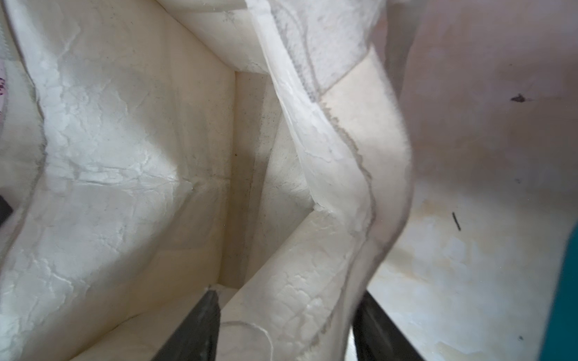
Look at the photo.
Question: Is the spot at pixel 27,68 located more distant from the camera compared to the spot at pixel 511,88? Write 1 for yes and 0 for no.
Answer: 0

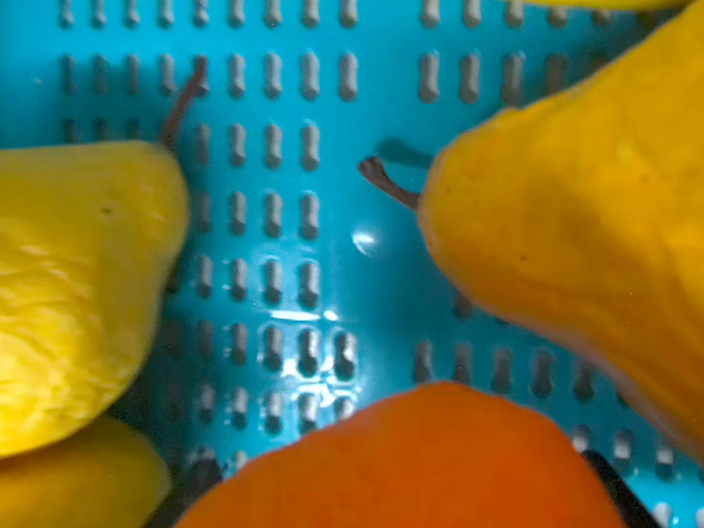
Question: Is the spot at pixel 666,251 located more distant from the camera compared to the spot at pixel 260,195? Write 1 for yes and 0 for no.
Answer: 0

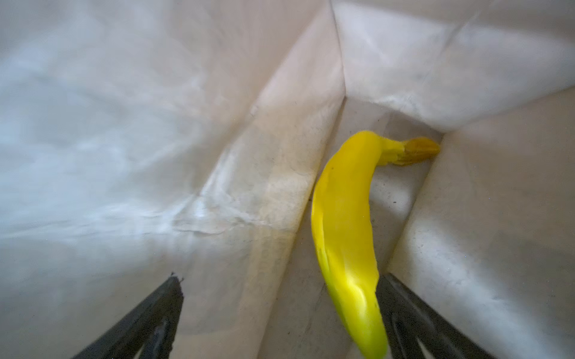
Question: Is the spot at pixel 51,310 located more distant from the camera compared to the spot at pixel 345,302? Write 1 for yes and 0 for no.
Answer: 0

